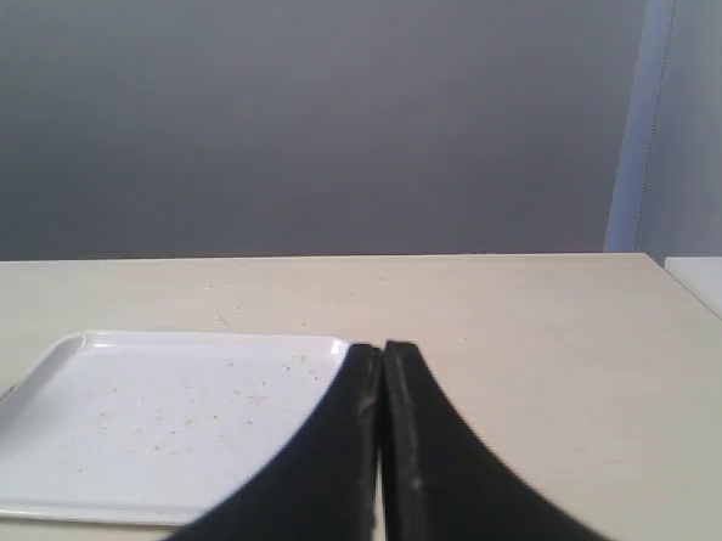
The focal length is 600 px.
Input: So is the white tray at <159, 421> left of the fingers, or right of them?
Output: left
Input: To aim at the white tray at <159, 421>, must I shift up or down in what my camera sees?
Output: down
